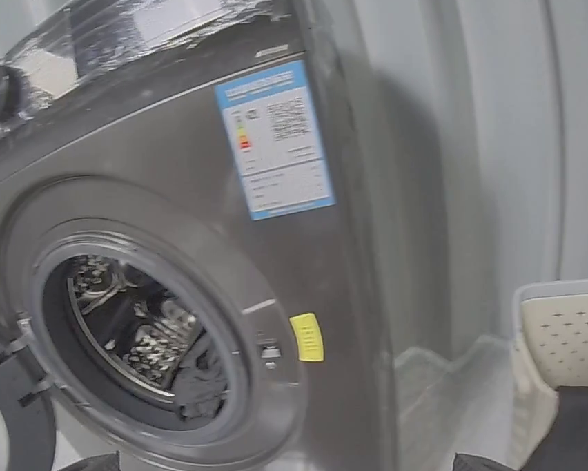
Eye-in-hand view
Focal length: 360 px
**Compute the depth of the point at 563,218 in camera coordinates. Answer in cm.**
About 73.1 cm.

**How far does the point at 474,290 lie from the point of view of this shot? Answer in cm.**
About 83.6 cm.

**At what distance from the camera does the point at 50,46 appear? Answer in cm.**
The point at 50,46 sits about 27.1 cm away.

**So is the point at 206,172 further from the camera than 69 cm, would you say? Answer yes or no.**
no

**How far is the point at 535,266 from where the picture was taken? Answer in cm.**
Close to 76.8 cm.

